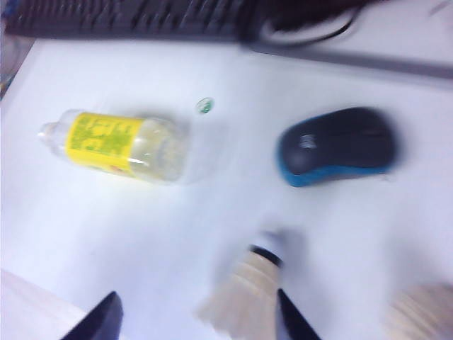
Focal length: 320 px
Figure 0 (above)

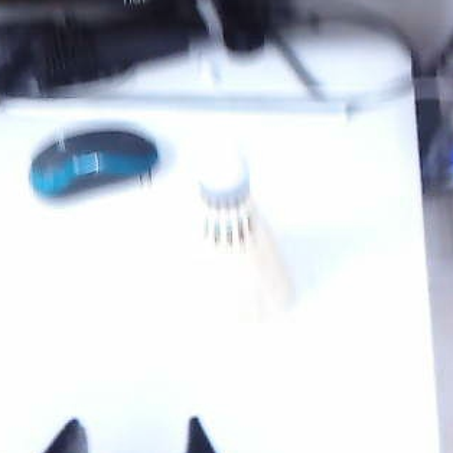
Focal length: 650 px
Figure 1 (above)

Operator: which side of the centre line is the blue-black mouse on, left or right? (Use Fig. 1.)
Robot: Left.
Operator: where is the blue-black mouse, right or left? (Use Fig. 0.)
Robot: Right.
